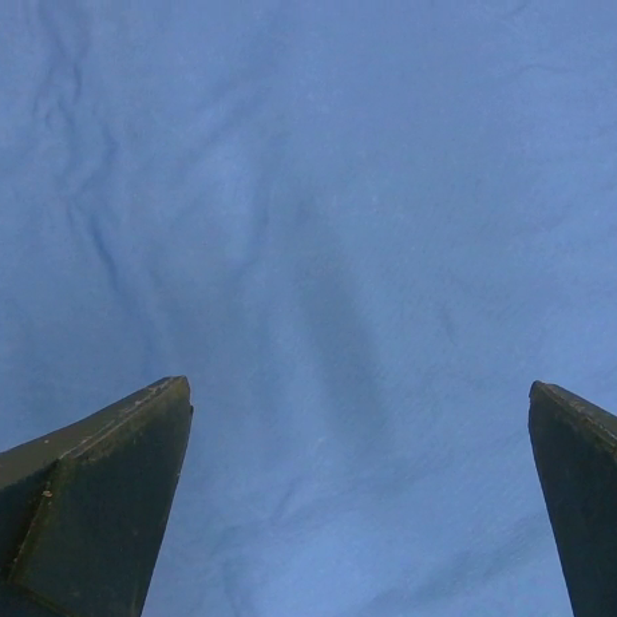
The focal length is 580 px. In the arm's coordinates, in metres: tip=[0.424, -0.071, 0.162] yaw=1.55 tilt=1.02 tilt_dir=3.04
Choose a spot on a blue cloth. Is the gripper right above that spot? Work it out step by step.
Blue cloth: at (370, 210)
Spot straight below the gripper: (327, 401)
Offset right in the image ≈ 0.020 m
Offset up in the image ≈ 0.096 m
Image right, in the arm's axes = (cos(yaw), sin(yaw)) = (cos(1.55), sin(1.55)) = (0.021, 1.000)
Image up, in the arm's axes = (-sin(yaw), cos(yaw)) = (-1.000, 0.021)
Move = offset right · image right + offset up · image up = 0.020 · (0.021, 1.000) + 0.096 · (-1.000, 0.021) = (-0.096, 0.022) m
Goal = tip + move = (0.424, -0.071) + (-0.096, 0.022) = (0.328, -0.049) m
Distance to move = √((-0.096)² + 0.022²) = 0.098 m
Lined up (within 0.02 m)? 0.098 ≥ 0.02, so no
